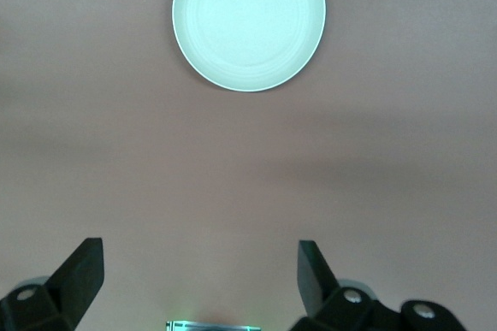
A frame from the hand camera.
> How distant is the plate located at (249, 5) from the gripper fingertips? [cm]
Roughly 41.8 cm.
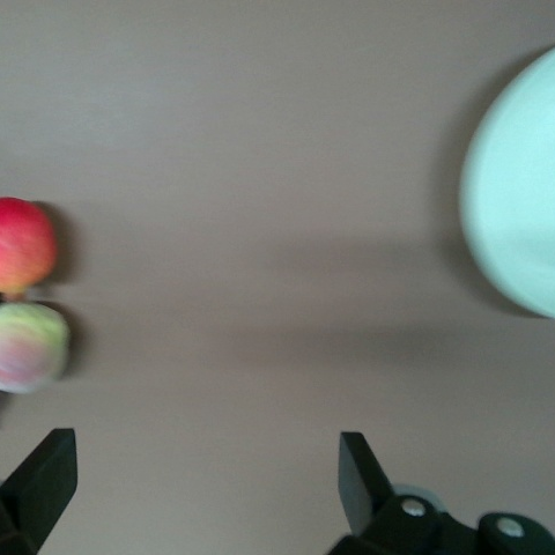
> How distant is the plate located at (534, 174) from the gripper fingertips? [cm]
Roughly 34.2 cm.
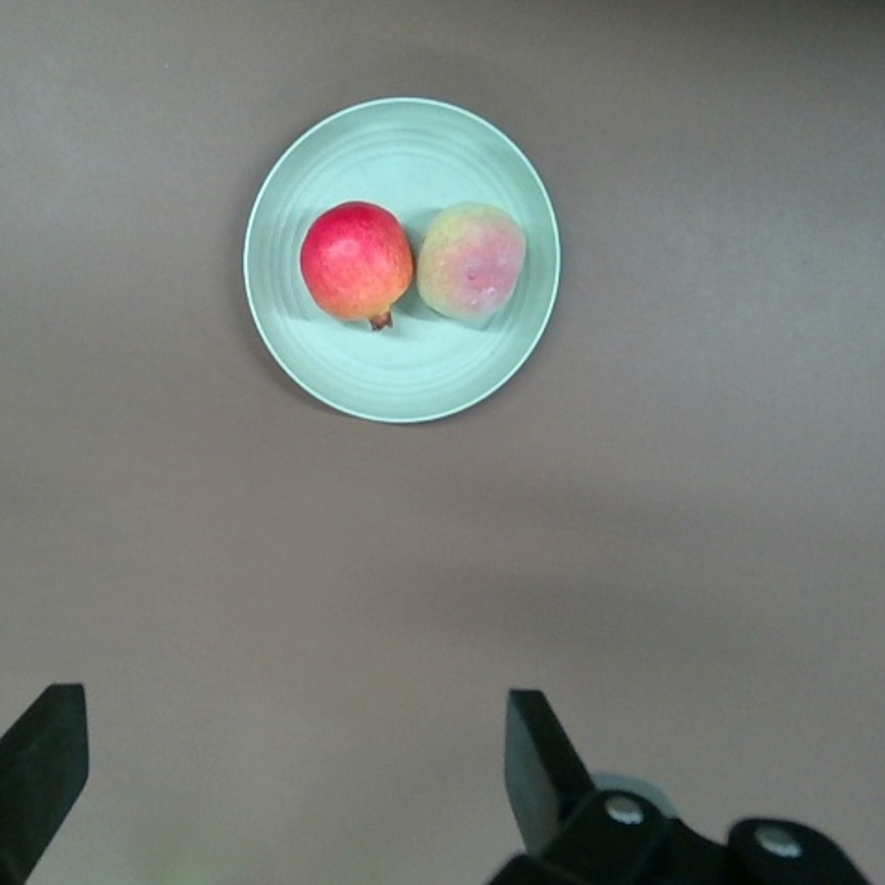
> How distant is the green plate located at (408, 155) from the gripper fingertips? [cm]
Roughly 44.2 cm.
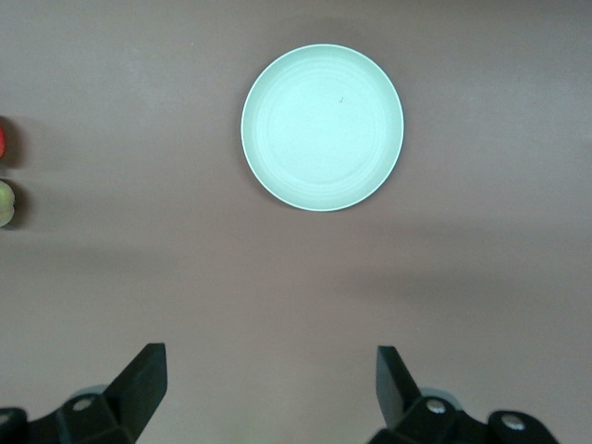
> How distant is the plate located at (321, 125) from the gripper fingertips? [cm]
Roughly 40.4 cm.
